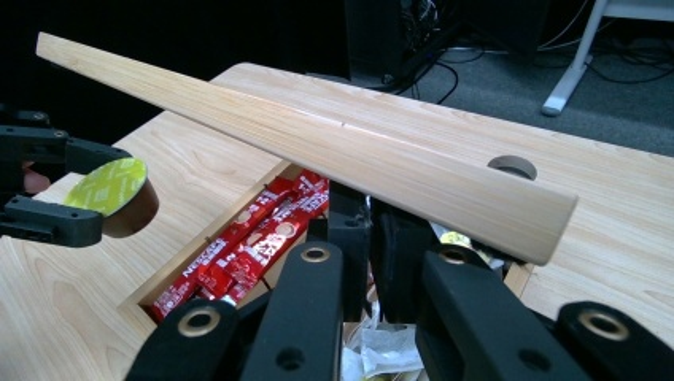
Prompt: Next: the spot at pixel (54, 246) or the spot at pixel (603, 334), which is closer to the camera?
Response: The spot at pixel (603, 334).

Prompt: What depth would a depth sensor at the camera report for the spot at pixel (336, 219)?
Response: About 8.2 cm.

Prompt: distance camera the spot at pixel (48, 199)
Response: About 48.5 cm.

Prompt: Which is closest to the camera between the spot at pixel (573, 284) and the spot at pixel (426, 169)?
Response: The spot at pixel (426, 169).

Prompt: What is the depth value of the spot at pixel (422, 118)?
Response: About 46.6 cm.

